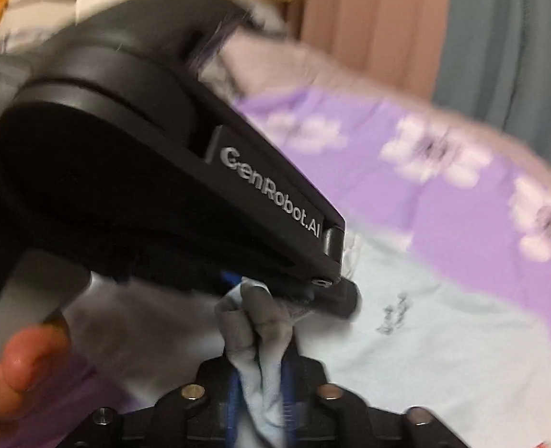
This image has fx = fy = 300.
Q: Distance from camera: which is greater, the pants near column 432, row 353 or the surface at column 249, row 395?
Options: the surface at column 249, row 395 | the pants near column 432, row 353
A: the pants near column 432, row 353
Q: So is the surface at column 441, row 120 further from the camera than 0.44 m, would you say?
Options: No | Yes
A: Yes
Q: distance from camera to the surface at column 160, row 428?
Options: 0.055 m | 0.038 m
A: 0.055 m
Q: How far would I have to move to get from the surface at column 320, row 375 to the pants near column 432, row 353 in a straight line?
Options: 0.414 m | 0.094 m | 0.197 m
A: 0.094 m
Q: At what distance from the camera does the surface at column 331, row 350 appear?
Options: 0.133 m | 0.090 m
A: 0.133 m
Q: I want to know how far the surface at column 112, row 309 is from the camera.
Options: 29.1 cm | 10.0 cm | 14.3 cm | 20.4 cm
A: 14.3 cm
